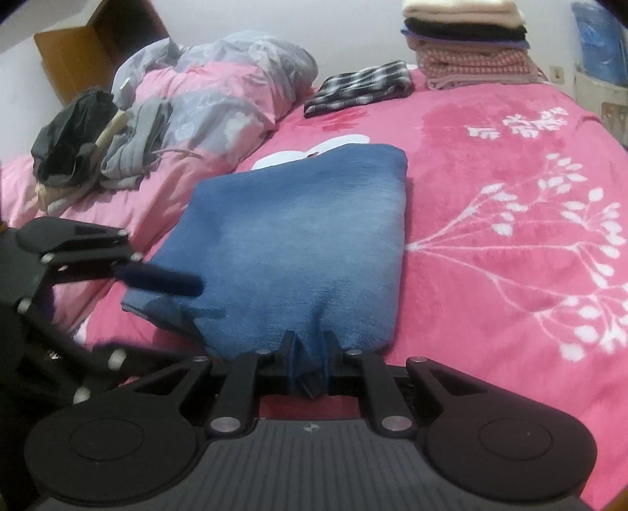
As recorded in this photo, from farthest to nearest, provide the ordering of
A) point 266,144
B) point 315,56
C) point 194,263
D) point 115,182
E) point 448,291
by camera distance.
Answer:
point 315,56 → point 266,144 → point 115,182 → point 194,263 → point 448,291

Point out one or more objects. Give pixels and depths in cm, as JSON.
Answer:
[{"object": "crumpled duvet", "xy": [220, 90], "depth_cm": 46.7}, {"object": "pink bed", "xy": [510, 165], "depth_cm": 21.2}]

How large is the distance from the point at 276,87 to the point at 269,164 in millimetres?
303

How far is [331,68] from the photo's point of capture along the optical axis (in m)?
1.315

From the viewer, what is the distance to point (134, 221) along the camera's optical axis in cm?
38.2

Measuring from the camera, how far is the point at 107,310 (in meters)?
0.344

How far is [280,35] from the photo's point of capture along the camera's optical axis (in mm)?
1241

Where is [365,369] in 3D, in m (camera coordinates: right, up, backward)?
(0.018, -0.033, -0.092)

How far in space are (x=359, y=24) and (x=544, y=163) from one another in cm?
141.7

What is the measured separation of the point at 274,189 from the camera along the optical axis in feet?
0.876

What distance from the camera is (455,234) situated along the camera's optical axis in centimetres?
19.4

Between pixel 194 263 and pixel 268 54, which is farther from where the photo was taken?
pixel 268 54

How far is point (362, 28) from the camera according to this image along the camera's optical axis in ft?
3.537

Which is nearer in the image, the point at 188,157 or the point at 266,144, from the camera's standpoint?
the point at 188,157

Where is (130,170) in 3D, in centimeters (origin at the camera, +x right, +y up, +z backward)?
(-29.5, 16.4, -40.0)

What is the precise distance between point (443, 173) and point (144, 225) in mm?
399

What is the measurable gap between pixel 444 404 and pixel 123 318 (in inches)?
14.41

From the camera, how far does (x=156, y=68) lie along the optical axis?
0.568 m
